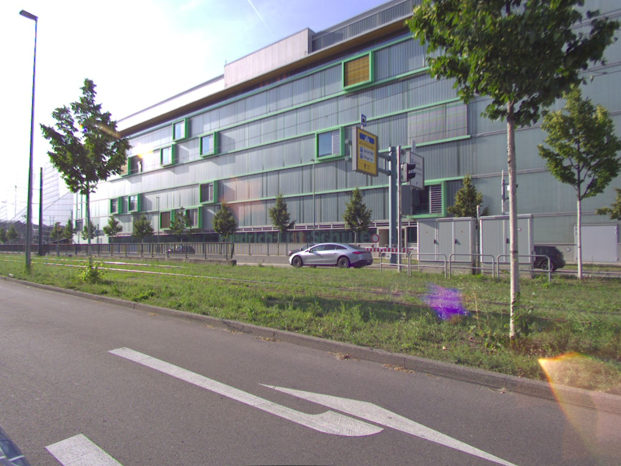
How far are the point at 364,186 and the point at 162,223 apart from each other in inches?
1535

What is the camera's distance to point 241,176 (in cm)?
5404

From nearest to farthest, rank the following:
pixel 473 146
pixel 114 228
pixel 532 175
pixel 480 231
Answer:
1. pixel 480 231
2. pixel 532 175
3. pixel 473 146
4. pixel 114 228

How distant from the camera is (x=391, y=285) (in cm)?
1238

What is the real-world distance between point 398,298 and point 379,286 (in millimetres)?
2435

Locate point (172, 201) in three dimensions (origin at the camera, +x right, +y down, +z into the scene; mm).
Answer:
(-23535, -5214, 64702)

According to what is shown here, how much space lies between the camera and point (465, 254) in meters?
15.3

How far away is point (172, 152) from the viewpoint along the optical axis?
64318 mm

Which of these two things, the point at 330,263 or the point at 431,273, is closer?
the point at 431,273

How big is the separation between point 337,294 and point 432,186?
96.6ft

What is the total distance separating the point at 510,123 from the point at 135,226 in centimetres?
6344

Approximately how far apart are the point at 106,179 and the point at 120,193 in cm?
7081

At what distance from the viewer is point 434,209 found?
37.1m

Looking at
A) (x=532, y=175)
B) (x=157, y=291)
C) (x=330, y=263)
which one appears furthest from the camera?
(x=532, y=175)

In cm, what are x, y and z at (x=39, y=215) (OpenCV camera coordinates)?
(-3009, -187, 4166)

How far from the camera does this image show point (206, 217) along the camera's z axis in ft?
194

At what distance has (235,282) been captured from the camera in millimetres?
14009

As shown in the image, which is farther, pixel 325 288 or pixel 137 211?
pixel 137 211

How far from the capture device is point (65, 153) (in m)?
11.8

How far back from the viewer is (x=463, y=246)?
15.3 meters

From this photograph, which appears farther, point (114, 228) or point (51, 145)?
point (114, 228)

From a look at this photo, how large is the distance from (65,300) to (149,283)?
363cm

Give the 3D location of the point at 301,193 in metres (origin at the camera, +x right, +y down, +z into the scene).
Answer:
(-1.09, -4.71, 47.77)
